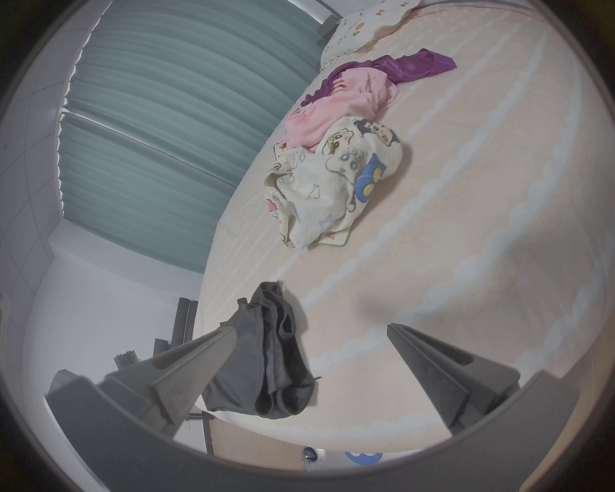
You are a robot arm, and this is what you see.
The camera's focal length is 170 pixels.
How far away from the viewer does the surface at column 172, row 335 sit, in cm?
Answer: The depth is 157.6 cm.
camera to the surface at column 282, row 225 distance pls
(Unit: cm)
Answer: Roughly 23.2 cm from the viewpoint.
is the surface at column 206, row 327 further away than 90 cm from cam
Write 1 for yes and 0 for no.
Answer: 0
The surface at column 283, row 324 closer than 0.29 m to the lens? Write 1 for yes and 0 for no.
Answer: 1
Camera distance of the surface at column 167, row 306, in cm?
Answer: That's 180.9 cm.
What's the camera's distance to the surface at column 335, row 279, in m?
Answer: I'd estimate 0.184 m.
